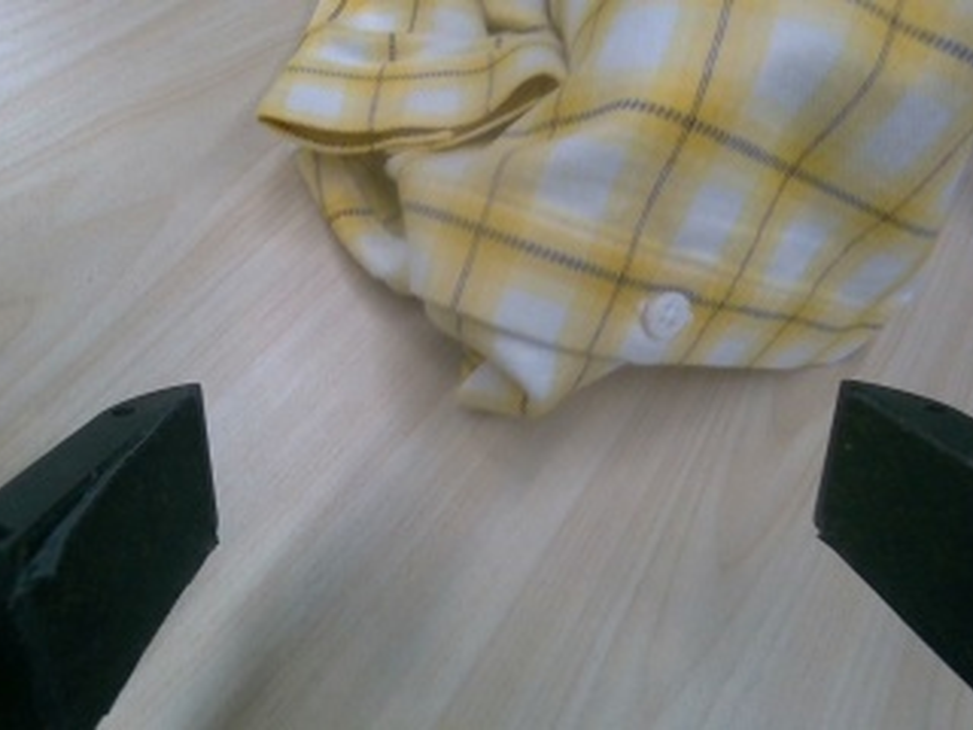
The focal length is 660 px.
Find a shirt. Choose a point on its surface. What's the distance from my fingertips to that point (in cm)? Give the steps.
Where the fingertips would meet: pixel (506, 409), depth: about 11.4 cm
Shirt: pixel (658, 168), depth: about 11.8 cm
Forward = object depth - fingertip depth = 11.8 - 11.4 = 0.4 cm
Right of the fingertips: about 2.8 cm
Down from the fingertips: about -4.3 cm
Distance = sqrt(forward^2 + right^2 + down^2) = sqrt(0.4^2 + 2.8^2 + (-4.3)^2) = 5.1 cm
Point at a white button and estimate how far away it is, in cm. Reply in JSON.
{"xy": [664, 314], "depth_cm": 13.5}
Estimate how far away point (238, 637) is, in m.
0.13
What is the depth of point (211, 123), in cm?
18.6
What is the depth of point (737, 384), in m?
0.18
